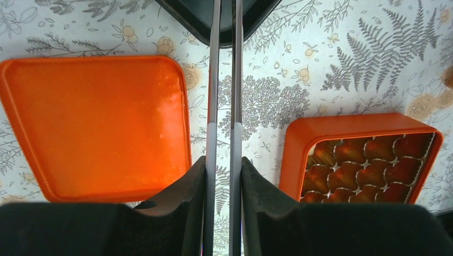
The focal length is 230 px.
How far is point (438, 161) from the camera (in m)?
0.384
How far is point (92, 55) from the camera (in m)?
0.238
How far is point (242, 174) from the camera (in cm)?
11.1
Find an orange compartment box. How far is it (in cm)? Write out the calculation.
Position in the image: (359, 157)
Endpoints: (283, 157), (435, 158)
Apparent size = √((435 - 283)² + (158 - 157)²) = 152 px
Actual size ≈ 19.6 cm
Depth = focal length × actual size / apparent size = 230 × 19.6 / 152 = 29.7 cm
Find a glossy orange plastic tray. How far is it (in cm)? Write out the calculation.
Position in the image: (96, 110)
Endpoints: (14, 132), (188, 127)
Apparent size = √((188 - 14)² + (132 - 127)²) = 174 px
Actual size ≈ 19.0 cm
Depth = focal length × actual size / apparent size = 230 × 19.0 / 174 = 25.1 cm
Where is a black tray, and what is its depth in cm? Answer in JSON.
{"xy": [190, 10], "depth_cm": 23.3}
